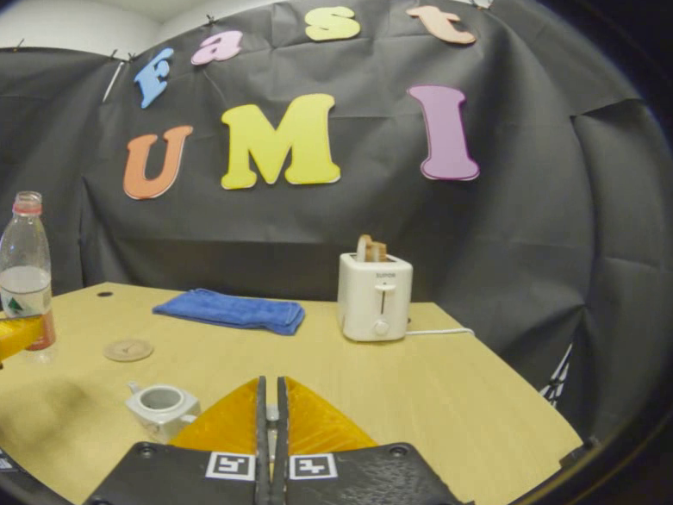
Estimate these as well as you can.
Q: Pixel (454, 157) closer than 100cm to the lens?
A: yes
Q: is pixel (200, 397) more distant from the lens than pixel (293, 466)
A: yes
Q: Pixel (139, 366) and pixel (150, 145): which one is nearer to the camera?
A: Going with pixel (139, 366).
